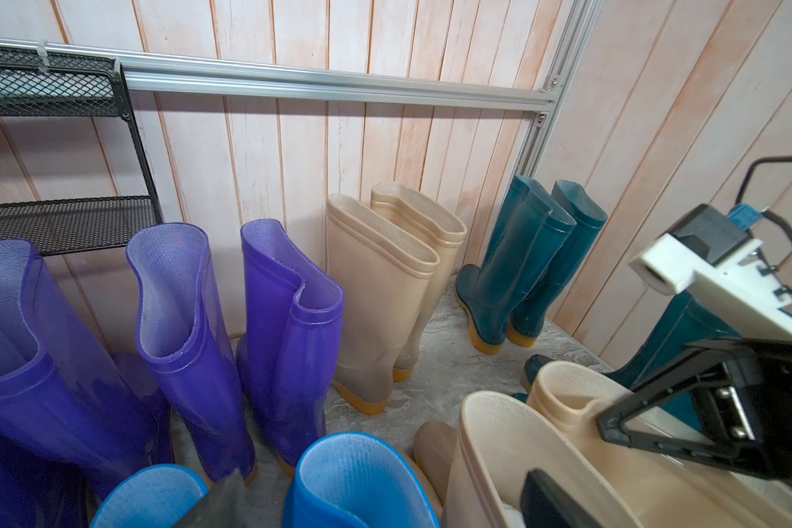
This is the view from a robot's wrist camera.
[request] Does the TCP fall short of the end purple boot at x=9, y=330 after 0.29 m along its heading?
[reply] No.
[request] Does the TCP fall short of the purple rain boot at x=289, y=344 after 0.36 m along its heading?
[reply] No.
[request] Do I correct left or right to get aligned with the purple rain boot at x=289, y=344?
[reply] The purple rain boot at x=289, y=344 is positioned to the gripper's left.
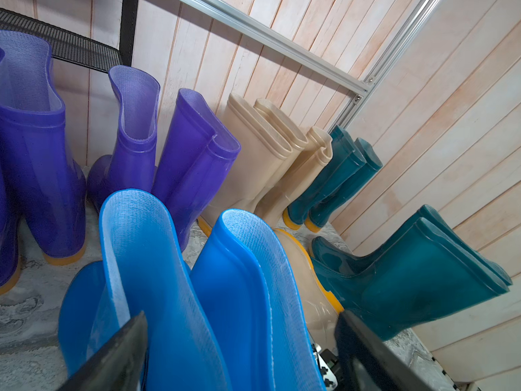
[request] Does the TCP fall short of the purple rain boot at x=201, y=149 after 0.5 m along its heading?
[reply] No.
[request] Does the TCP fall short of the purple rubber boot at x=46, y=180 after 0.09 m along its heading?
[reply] Yes.
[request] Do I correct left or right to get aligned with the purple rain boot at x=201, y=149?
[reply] The purple rain boot at x=201, y=149 is positioned to the gripper's left.
